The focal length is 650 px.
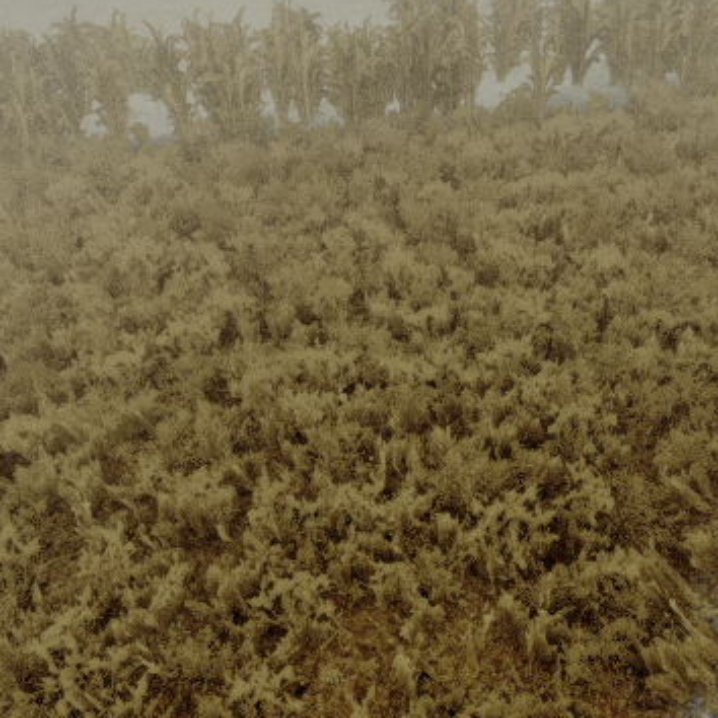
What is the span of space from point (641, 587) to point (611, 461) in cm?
146

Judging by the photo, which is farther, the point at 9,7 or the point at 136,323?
the point at 9,7

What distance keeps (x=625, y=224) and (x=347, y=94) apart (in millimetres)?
5661

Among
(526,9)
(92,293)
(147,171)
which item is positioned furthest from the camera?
(526,9)

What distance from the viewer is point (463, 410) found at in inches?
246

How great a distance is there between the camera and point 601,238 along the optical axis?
817 centimetres

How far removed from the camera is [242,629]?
16.0 ft

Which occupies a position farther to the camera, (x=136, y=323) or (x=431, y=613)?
(x=136, y=323)

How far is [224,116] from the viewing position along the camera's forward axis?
11943 mm

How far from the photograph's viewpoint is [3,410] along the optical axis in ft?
22.9

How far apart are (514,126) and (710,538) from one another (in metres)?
8.03

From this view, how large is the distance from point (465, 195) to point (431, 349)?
11.6 ft

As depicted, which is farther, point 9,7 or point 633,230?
point 9,7

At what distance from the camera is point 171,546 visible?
18.7 ft

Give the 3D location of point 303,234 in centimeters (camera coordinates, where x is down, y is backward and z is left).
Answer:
(-177, -903, 77)

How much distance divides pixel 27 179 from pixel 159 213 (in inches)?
93.6

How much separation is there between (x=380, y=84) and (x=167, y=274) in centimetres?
568

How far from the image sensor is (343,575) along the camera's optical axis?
510 cm

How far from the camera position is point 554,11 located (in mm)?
12967

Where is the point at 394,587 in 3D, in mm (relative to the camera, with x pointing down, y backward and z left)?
(1700, -5024, -279)

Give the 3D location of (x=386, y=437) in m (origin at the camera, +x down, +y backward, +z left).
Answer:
(0.74, -6.36, -0.28)

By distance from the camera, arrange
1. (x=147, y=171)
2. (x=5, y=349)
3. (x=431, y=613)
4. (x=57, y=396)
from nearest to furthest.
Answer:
(x=431, y=613) < (x=57, y=396) < (x=5, y=349) < (x=147, y=171)

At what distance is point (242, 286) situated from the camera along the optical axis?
8.44 metres
